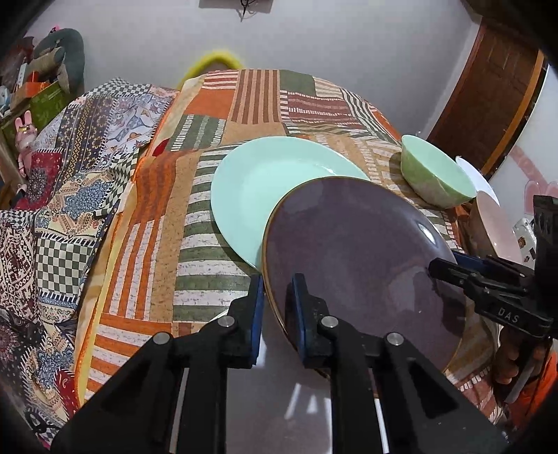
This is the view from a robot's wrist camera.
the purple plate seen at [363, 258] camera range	168 mm
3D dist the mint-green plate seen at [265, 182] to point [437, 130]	2378 mm
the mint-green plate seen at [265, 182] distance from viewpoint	218 mm
